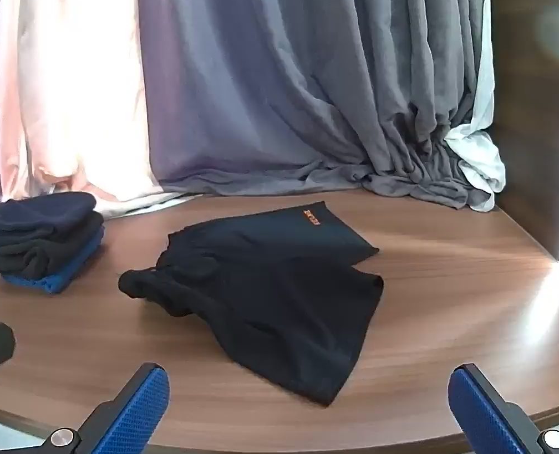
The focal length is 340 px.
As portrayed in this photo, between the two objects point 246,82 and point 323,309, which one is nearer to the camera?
point 323,309

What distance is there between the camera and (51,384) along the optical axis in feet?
1.108

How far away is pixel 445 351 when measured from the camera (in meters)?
0.338

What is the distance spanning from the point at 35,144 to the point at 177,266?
542 millimetres

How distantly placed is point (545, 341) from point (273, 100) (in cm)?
69.4

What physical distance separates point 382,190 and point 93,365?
65.7cm

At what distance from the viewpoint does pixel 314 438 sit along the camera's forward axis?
26.9 cm

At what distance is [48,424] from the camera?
0.283 metres

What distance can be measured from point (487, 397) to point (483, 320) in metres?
0.364

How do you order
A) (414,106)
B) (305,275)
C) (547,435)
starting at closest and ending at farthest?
(547,435) < (305,275) < (414,106)

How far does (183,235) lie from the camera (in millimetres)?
624

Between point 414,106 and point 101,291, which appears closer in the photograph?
point 101,291

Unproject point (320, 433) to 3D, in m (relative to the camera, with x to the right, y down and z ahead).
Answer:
(0.035, 0.188, 0.273)

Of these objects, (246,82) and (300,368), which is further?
(246,82)

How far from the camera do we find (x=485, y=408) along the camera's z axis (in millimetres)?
69

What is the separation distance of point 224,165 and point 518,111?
2.160ft

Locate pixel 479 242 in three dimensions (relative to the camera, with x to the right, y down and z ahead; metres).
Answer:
(0.351, 0.021, 0.534)

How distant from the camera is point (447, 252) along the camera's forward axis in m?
0.519

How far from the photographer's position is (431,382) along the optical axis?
0.995 feet

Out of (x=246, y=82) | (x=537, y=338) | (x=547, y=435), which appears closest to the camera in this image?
(x=547, y=435)

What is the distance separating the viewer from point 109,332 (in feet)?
1.395

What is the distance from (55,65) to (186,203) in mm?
498

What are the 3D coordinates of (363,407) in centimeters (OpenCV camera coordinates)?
(7.9, 17.3, 29.2)
